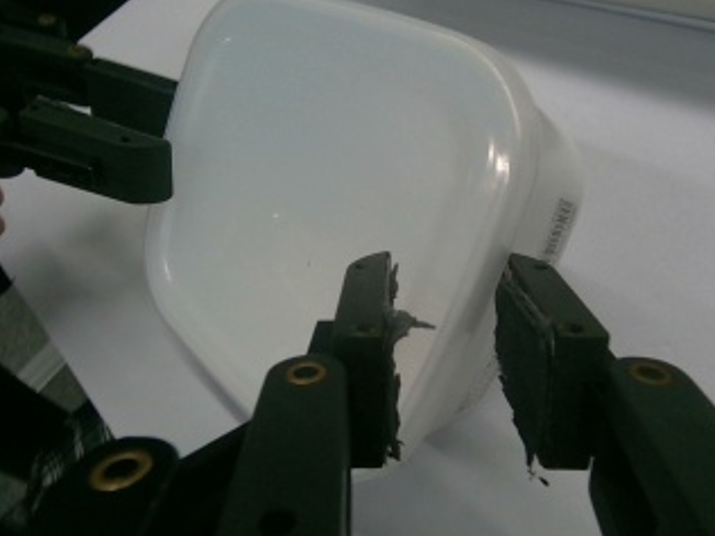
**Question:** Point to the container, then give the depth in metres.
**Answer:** (322, 166), 0.132m

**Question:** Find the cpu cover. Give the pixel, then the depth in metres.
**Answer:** can't see any cpu cover

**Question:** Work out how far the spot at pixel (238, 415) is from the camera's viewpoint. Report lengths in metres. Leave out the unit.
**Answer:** 0.207

